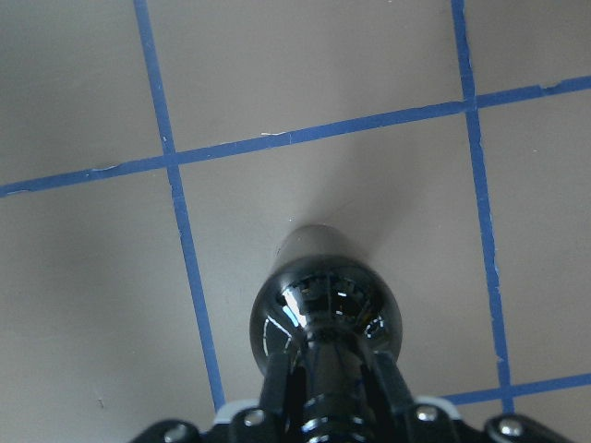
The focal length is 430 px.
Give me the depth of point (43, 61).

The camera depth at point (43, 61) is 0.341 m.

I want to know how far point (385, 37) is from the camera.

Point (385, 37) lies at roughly 0.329 m from the camera.

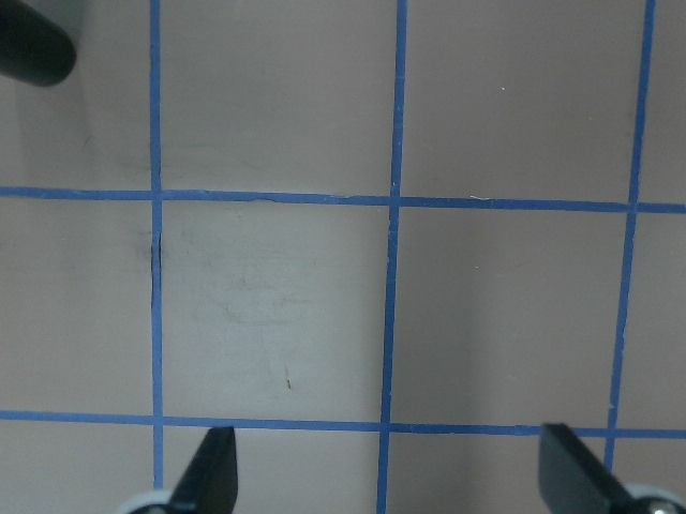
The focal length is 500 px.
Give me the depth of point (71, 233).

The camera depth at point (71, 233) is 0.505 m.

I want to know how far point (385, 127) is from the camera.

Point (385, 127) lies at roughly 0.493 m from the camera.

